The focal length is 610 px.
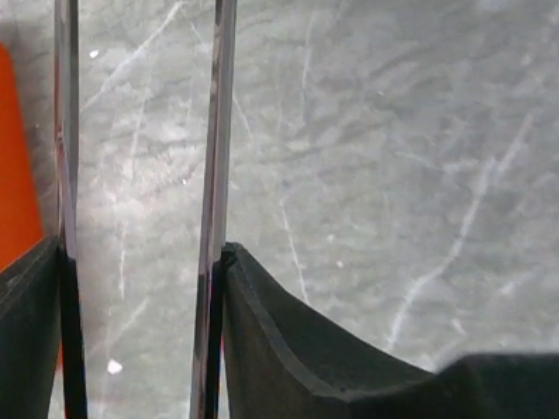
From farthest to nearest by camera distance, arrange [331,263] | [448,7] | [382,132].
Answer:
1. [331,263]
2. [382,132]
3. [448,7]

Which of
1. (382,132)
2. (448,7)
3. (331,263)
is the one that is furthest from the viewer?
(331,263)

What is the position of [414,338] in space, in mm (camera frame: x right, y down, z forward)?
(65, 63, 324)

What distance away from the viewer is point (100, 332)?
0.338 metres

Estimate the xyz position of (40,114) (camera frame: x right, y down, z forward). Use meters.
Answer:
(-0.116, -0.046, 0.280)

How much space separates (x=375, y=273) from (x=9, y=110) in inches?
7.52

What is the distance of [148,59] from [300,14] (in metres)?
0.069

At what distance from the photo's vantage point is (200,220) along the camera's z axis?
300mm

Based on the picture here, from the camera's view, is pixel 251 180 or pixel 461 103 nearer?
pixel 461 103

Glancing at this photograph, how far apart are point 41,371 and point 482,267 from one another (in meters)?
0.237

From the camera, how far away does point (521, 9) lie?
251 millimetres

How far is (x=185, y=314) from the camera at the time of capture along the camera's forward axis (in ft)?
1.074

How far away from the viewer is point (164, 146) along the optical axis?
0.284 meters

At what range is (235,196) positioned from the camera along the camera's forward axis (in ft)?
0.963

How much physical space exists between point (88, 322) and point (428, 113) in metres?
0.209

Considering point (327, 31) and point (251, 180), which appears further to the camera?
point (251, 180)

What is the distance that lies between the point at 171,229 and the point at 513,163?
0.156 metres

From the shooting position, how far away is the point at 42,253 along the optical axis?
4.90 inches

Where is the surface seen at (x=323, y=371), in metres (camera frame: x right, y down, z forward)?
(0.005, 0.019, 0.076)

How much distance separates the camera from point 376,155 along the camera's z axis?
0.921 feet

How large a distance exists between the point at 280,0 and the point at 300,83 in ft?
0.119

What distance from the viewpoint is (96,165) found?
0.952 feet

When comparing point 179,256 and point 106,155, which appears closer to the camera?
point 106,155
